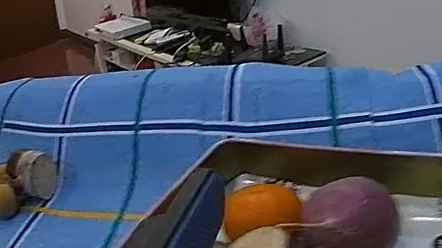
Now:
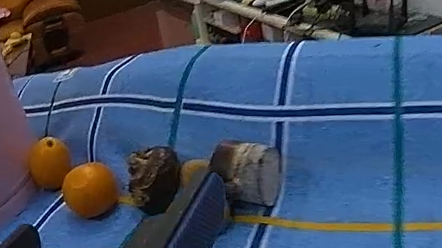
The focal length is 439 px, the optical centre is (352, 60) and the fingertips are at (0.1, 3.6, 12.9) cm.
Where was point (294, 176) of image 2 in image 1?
[67, 177]
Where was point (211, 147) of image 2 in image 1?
[10, 154]
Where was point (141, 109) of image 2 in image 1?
out of view
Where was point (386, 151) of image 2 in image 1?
[127, 159]
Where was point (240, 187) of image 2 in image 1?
[21, 183]
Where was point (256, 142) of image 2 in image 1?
[38, 150]
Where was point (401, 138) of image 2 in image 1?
[137, 149]
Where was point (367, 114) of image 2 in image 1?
[116, 130]
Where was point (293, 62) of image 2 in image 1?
[76, 91]
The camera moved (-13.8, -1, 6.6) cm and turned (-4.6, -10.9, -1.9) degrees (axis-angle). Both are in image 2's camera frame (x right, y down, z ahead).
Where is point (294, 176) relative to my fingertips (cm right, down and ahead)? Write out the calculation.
In image 1: (67, 177)
Lens distortion: too large to triangulate
Estimated depth ≈ 27.0 cm
Right of the camera ≈ -3.7 cm
Down from the camera ≈ 7.4 cm
From the fingertips = (right, down, depth) − fingertips = (-3.7, 7.4, 27.0) − (0.1, 3.6, 12.9) = (-3.8, 3.8, 14.1) cm
Between the fingers? no
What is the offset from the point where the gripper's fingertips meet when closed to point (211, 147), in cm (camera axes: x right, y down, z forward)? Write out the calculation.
In image 1: (10, 154)
Lens distortion: too large to triangulate
Estimated depth ≈ 28.4 cm
Right of the camera ≈ -9.6 cm
Down from the camera ≈ 6.0 cm
From the fingertips = (right, down, depth) − fingertips = (-9.6, 6.0, 28.4) − (0.1, 3.6, 12.9) = (-9.7, 2.4, 15.5) cm
Between the fingers? no
